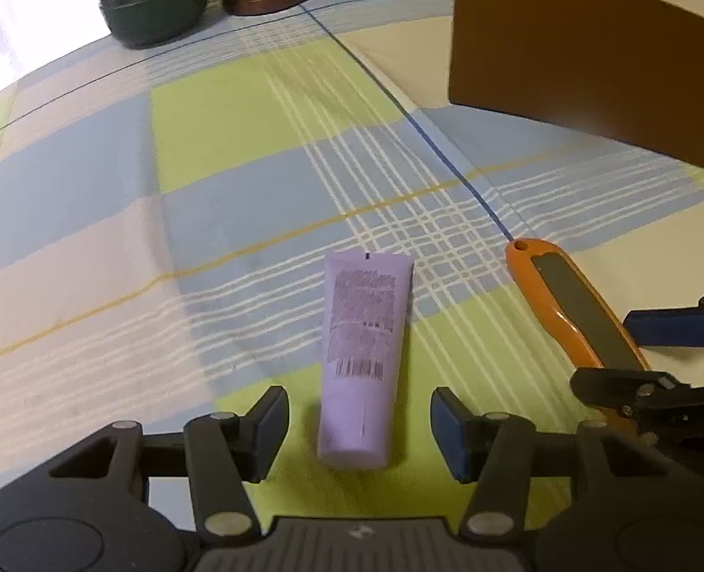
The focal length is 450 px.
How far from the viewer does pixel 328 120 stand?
29.7cm

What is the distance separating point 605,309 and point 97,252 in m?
0.288

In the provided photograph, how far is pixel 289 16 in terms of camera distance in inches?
15.85

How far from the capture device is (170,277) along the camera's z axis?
0.233 meters

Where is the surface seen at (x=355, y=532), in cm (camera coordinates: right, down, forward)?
(0.0, 3.7, 5.9)

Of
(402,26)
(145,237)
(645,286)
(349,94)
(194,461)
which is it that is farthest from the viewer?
(402,26)

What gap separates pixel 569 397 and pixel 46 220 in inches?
13.58

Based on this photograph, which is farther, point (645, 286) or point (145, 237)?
point (145, 237)

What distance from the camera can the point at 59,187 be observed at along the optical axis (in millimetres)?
282

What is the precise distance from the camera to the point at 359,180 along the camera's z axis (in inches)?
10.46

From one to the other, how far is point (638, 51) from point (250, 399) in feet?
0.992

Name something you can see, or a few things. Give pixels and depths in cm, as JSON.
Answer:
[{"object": "lilac tube", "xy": [363, 349], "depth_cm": 18.1}, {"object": "plaid tablecloth", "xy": [228, 158], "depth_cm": 28.3}]

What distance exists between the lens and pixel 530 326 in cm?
20.8

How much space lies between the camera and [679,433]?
0.110 meters

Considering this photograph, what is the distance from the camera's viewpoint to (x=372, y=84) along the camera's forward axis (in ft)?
1.051

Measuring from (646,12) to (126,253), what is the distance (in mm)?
346

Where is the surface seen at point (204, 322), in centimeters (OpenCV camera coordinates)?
(-7.4, 1.9, 21.7)

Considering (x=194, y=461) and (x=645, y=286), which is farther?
(x=645, y=286)
